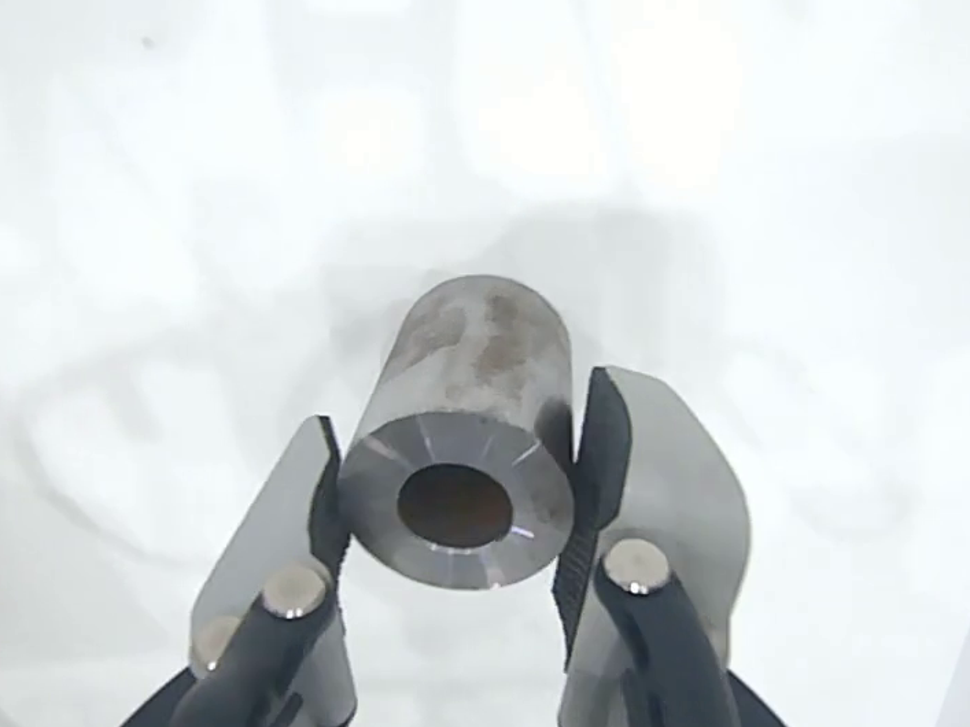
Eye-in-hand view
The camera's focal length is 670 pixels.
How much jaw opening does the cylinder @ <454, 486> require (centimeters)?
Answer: 3.3 cm
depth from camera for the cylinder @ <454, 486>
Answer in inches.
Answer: 4.2 in
